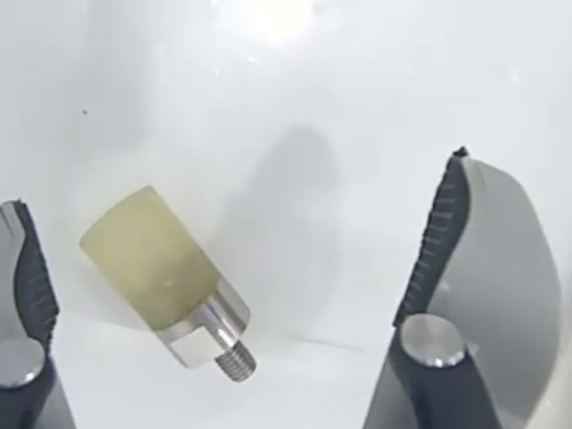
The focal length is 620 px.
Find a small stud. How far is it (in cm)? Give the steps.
Location: (163, 295)
Edge pixels: (109, 208), (247, 377)
Size in the image = √((247 − 109)² + (377 − 208)²) = 218 px
Real size ≈ 6.8 cm
Distance from the camera = focal length × real size / size in the image = 620 × 6.8 / 218 = 19.3 cm
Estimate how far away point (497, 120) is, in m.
0.182
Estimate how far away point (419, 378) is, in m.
0.082
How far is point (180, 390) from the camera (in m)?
0.200
